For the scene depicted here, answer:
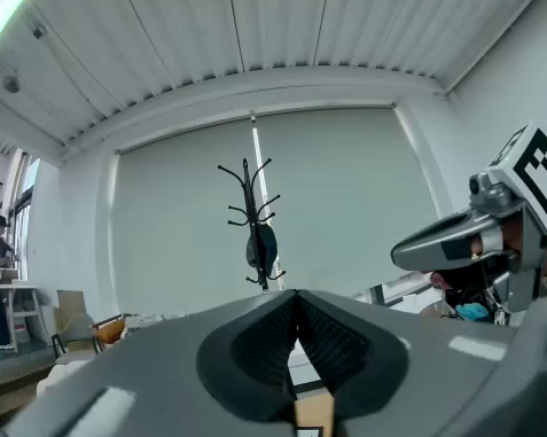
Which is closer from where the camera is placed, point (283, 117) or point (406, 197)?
point (406, 197)

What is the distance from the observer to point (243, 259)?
4.770ft

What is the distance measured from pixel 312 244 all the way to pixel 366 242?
0.492 metres

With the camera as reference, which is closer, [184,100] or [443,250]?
[443,250]

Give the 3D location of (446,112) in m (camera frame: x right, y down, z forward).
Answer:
(2.311, -1.436, 1.398)

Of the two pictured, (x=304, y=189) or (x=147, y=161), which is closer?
(x=304, y=189)

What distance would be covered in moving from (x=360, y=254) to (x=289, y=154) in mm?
1137

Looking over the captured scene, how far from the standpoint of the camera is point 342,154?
61.22 inches

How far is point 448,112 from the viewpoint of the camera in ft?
4.577

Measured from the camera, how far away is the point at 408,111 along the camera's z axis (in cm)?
147.8

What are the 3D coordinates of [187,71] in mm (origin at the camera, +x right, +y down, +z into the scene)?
(-923, -1446, 1344)

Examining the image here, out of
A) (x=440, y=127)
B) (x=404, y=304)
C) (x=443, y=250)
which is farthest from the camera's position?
(x=440, y=127)

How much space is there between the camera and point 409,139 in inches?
61.58

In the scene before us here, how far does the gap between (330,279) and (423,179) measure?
1.526 meters

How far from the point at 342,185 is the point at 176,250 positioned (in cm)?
164.9

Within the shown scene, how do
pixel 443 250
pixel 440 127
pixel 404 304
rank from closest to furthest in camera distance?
pixel 443 250
pixel 404 304
pixel 440 127

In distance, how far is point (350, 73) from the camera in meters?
1.440

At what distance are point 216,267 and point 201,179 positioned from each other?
830mm

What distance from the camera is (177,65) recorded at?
125.0cm

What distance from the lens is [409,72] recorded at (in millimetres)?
1419

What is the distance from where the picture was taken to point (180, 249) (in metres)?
1.514

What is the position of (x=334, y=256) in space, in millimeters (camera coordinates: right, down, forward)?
(507, 327, 1389)

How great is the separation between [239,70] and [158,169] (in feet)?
4.365
